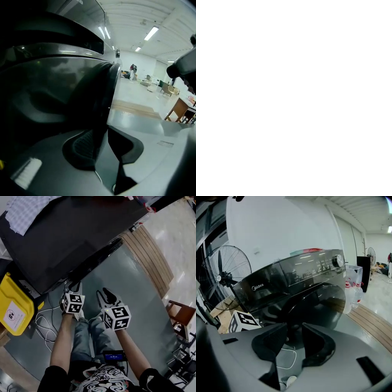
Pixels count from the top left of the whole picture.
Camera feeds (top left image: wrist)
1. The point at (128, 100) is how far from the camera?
Maybe 155.2 cm.
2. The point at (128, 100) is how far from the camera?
Maybe 157.3 cm.
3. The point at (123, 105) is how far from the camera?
Maybe 132.4 cm.
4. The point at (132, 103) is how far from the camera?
Maybe 143.1 cm.
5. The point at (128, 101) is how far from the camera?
Maybe 151.8 cm.
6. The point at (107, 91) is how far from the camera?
Maybe 10.5 cm.
